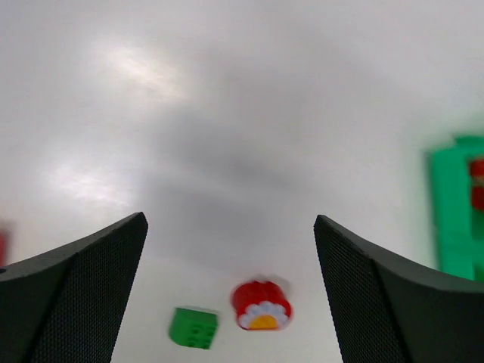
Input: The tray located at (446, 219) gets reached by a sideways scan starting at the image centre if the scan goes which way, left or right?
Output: right
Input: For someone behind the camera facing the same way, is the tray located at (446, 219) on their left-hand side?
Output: no
